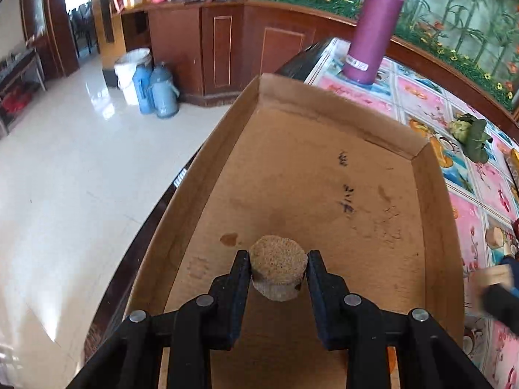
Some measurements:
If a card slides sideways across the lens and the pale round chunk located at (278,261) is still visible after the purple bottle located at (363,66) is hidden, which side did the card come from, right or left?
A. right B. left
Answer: A
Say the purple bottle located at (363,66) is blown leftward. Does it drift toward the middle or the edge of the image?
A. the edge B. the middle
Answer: B
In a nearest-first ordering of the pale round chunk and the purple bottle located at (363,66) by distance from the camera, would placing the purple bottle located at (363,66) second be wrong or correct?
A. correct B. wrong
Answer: A
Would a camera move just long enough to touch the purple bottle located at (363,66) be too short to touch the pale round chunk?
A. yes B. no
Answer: B
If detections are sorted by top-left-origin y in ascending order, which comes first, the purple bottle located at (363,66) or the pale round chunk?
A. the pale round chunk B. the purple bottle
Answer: B
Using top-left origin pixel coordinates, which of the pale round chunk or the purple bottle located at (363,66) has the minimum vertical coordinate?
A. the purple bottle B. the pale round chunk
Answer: A
